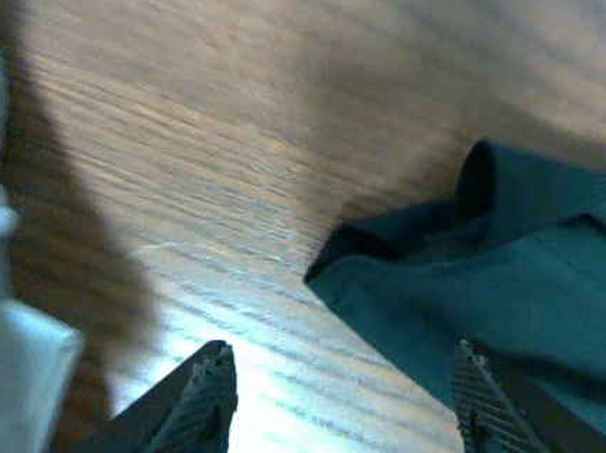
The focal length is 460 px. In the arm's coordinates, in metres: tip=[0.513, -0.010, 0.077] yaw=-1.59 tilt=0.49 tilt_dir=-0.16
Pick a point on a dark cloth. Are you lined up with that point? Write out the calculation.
Dark cloth: at (585, 268)
Going straight down, the gripper lands at: (326, 293)
Gap right in the picture: about 0.104 m
Gap up in the picture: about 0.010 m
Picture right, in the arm's axes = (cos(yaw), sin(yaw)) = (cos(-1.59), sin(-1.59)) = (-0.019, -1.000)
Picture up, in the arm's axes = (-sin(yaw), cos(yaw)) = (1.000, -0.019)
Move = gap right * picture right + gap up * picture up = 0.104 * (-0.019, -1.000) + 0.010 * (1.000, -0.019) = (0.008, -0.104) m
Goal = tip + move = (0.513, -0.010) + (0.008, -0.104) = (0.521, -0.114) m
Distance to move = sqrt(0.008^2 + (-0.104)^2) = 0.104 m
Lined up (within 0.02 m)? 0.104 >= 0.02, so no
